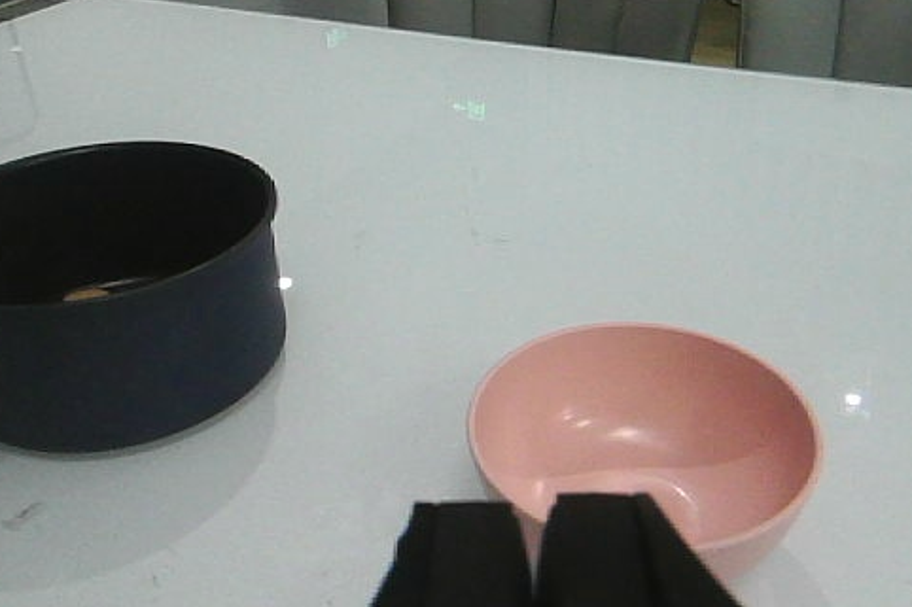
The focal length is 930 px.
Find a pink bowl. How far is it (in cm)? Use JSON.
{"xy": [665, 413], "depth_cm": 41.2}
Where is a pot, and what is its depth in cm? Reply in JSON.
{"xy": [169, 326], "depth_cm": 39.7}
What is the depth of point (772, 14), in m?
1.136
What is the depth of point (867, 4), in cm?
115.7
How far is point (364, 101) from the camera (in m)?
0.810
